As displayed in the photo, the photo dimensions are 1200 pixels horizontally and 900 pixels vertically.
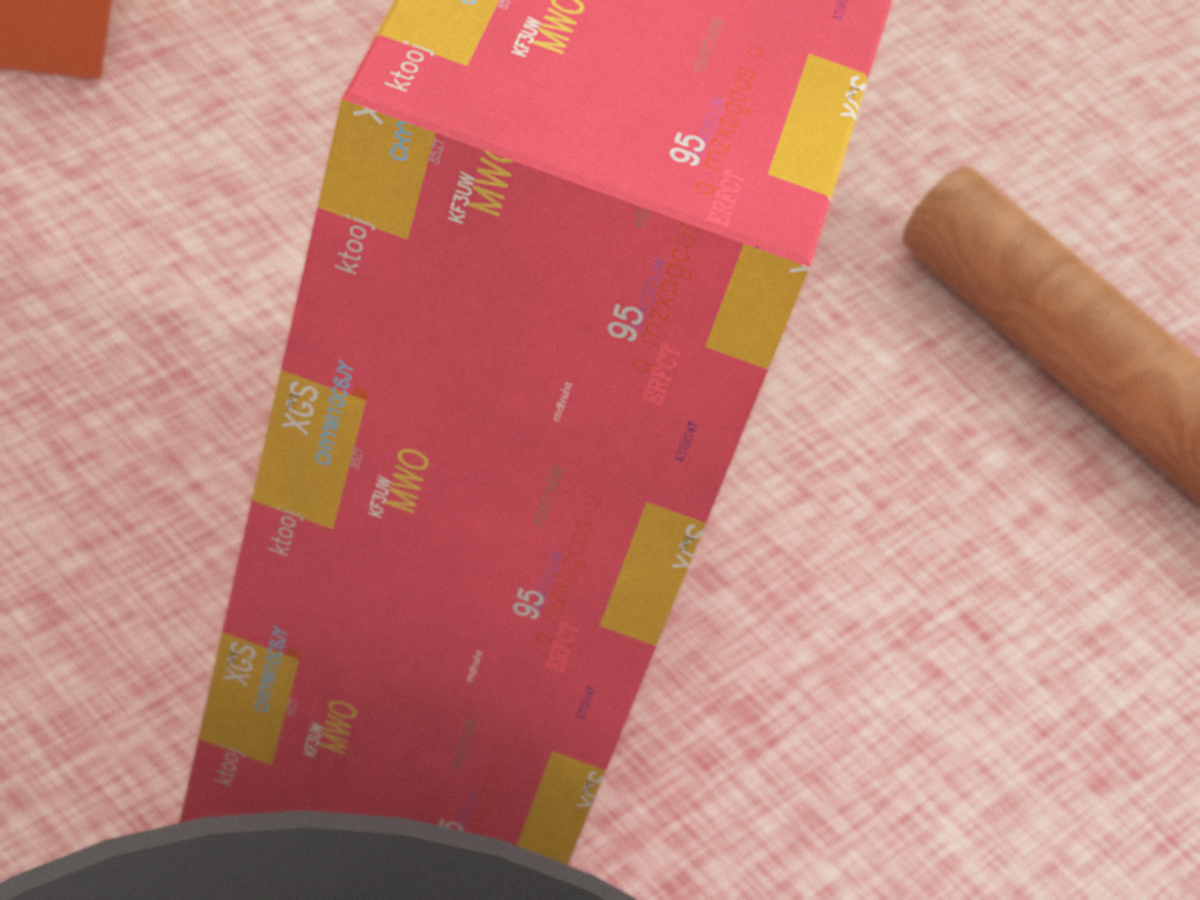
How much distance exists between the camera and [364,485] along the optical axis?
1.343ft

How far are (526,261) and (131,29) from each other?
32.0cm

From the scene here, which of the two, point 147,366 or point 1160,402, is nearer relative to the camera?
point 147,366

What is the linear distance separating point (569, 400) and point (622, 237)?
3.1cm

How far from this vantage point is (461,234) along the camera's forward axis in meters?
0.372

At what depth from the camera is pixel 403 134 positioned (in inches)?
14.28

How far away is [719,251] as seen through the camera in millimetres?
363

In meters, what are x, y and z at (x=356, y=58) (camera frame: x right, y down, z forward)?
(-0.059, -0.095, 0.679)

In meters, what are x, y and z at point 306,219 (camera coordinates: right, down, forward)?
(-0.067, -0.053, 0.636)

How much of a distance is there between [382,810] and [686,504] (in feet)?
0.316

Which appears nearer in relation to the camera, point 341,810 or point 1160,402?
point 341,810

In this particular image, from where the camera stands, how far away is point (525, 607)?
0.419m

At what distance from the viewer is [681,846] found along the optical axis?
542mm

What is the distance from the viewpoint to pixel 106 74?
0.653 metres

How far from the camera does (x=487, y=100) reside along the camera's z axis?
0.367 m

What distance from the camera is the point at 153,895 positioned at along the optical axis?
16.11 inches

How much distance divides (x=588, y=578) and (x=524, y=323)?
4.8cm

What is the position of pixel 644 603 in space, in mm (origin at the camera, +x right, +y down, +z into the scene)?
(7, 23, 411)

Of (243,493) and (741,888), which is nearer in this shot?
(741,888)

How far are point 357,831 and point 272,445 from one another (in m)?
0.058

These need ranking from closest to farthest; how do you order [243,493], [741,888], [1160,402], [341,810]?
[341,810]
[741,888]
[243,493]
[1160,402]

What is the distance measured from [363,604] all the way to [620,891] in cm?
5.9

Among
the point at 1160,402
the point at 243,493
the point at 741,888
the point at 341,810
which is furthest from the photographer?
the point at 1160,402
